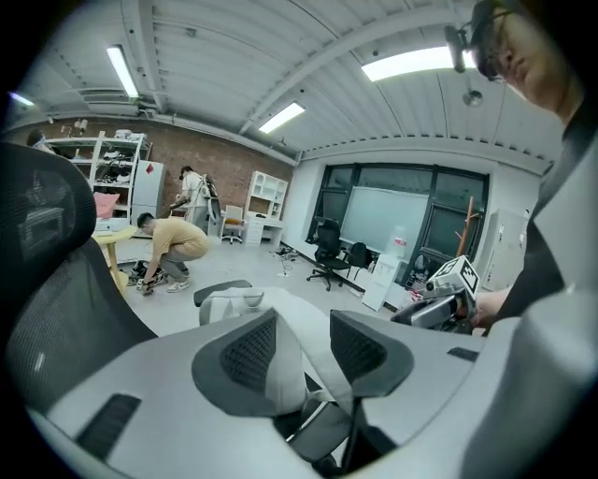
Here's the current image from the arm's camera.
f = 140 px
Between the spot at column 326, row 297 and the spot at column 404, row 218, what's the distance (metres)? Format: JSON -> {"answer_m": 2.04}
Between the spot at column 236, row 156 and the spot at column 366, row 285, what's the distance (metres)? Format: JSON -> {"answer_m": 4.39}
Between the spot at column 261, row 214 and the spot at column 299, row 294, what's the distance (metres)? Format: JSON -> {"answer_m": 2.56}
